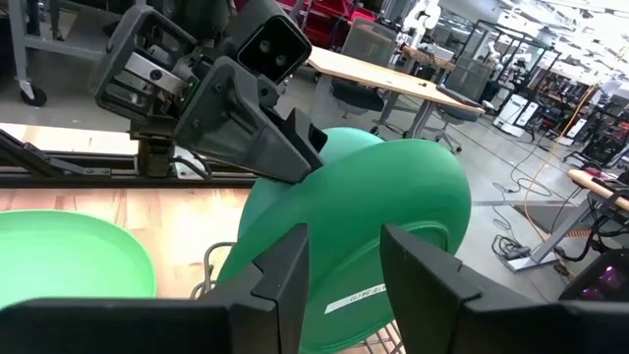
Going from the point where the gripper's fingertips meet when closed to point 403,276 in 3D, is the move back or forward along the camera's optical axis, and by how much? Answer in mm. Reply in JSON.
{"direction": "back", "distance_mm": 25}

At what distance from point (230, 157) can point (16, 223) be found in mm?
362

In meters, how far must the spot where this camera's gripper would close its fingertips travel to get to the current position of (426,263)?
0.038

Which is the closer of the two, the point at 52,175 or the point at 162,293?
the point at 162,293

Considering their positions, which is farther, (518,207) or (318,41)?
(318,41)

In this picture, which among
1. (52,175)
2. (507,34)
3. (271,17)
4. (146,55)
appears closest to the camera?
(146,55)

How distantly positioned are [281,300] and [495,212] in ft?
11.414

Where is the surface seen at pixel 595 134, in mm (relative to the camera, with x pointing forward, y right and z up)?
(4578, 4063, 646)

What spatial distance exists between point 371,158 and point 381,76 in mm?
2504

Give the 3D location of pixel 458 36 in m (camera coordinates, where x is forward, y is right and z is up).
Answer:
(4.610, 2.079, 2.073)

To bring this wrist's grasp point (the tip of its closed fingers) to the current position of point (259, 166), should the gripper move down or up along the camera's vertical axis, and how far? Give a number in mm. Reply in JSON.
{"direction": "up", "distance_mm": 25}

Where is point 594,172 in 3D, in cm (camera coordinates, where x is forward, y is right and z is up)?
(200.9, 177.6, 3.8)

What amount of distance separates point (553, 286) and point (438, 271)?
294.4cm

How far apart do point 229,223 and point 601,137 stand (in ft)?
19.293

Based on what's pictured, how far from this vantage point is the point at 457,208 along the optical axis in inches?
8.29

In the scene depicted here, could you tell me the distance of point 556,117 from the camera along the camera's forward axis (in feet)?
15.831

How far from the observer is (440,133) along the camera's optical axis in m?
3.912

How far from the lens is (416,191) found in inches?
7.52

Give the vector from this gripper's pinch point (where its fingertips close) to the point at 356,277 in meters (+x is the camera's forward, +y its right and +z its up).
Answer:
(0.090, 0.015, -0.044)

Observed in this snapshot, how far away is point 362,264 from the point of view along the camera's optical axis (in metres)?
0.193

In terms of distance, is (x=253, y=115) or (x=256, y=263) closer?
(x=256, y=263)

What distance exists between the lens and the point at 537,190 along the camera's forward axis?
3.757m

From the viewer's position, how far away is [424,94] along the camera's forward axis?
247.9 cm

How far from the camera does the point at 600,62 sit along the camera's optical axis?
4.417m

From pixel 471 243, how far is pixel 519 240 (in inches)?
25.34

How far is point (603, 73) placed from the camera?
4425 mm

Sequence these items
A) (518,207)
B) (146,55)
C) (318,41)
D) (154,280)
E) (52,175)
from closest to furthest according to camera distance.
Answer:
(146,55), (154,280), (52,175), (518,207), (318,41)
